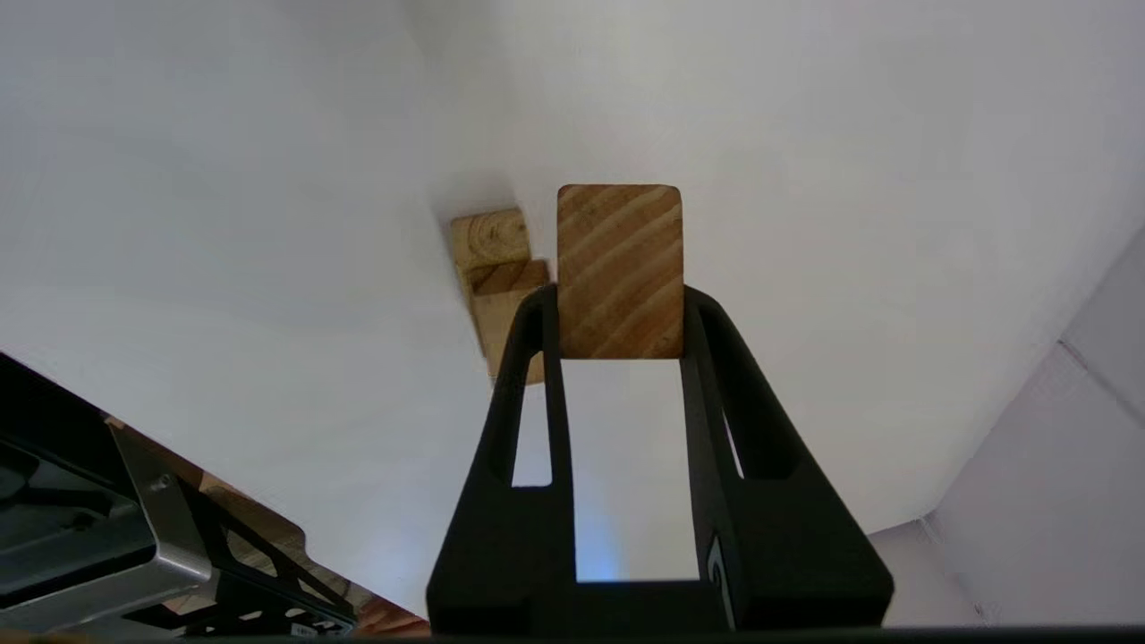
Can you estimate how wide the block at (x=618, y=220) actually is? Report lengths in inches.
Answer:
0.9 in.
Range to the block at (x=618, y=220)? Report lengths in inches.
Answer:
4.3 in.
